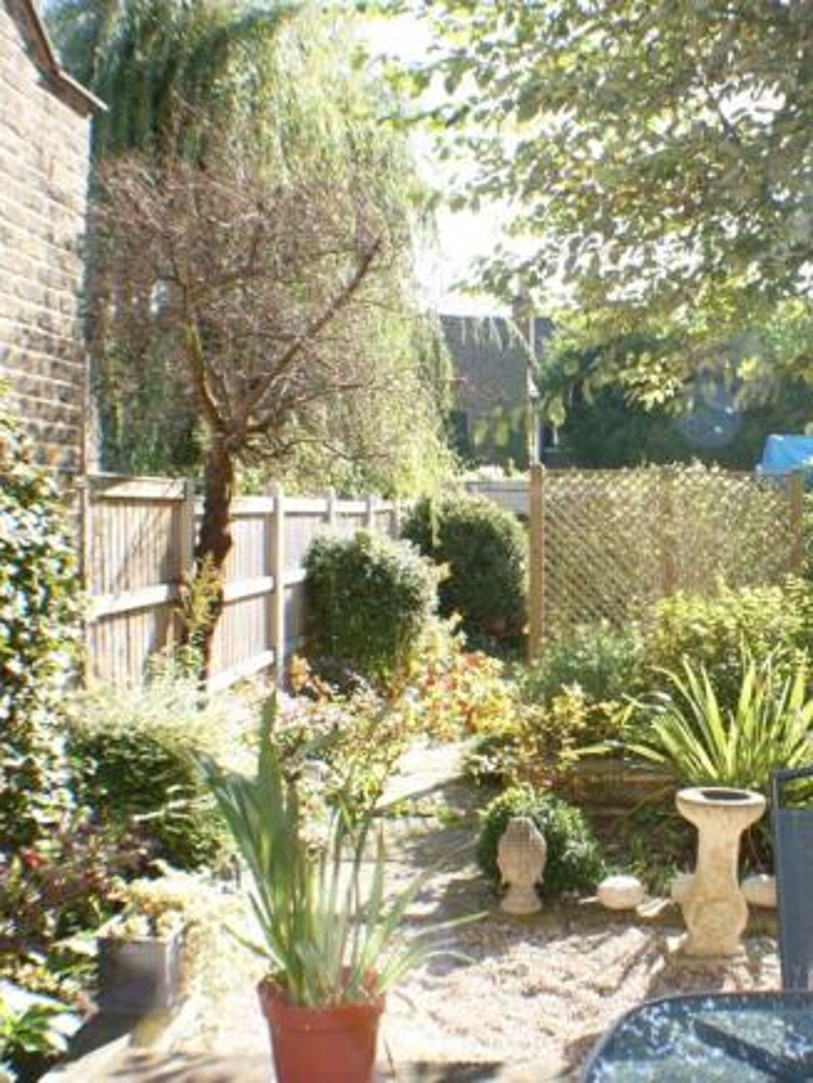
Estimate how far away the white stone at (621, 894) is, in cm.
610.0
